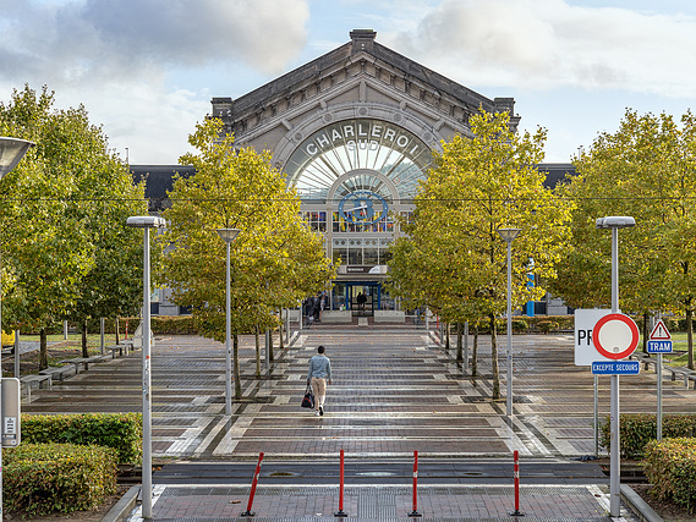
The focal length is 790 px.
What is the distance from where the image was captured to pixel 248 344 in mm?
44706

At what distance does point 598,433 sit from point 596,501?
560 cm

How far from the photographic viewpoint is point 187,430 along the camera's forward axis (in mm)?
20834

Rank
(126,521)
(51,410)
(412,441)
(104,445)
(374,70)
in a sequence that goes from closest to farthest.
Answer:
(126,521)
(104,445)
(412,441)
(51,410)
(374,70)

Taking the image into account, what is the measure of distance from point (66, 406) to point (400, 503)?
14.7 m

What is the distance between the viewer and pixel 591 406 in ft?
80.5

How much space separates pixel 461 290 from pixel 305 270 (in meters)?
11.5

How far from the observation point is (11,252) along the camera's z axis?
24382 millimetres

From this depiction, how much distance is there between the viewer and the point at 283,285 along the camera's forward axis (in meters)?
28.4

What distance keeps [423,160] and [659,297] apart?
105ft

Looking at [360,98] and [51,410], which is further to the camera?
[360,98]

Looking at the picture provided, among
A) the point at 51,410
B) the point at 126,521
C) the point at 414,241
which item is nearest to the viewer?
the point at 126,521

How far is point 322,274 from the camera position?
37.9 m

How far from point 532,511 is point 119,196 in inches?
1014

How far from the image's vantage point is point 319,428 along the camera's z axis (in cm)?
2123

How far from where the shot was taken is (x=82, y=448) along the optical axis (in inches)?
542

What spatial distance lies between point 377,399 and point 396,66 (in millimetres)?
36822

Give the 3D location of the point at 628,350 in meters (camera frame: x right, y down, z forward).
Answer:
(4.60, 1.47, 13.04)

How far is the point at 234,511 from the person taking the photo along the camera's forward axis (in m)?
13.2

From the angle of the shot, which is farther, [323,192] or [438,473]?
[323,192]

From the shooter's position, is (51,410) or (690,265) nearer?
(51,410)

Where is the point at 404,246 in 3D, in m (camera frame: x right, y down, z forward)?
(2.58, -0.67, 36.35)

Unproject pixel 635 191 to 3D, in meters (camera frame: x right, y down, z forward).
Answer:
(11.47, -2.78, 31.68)
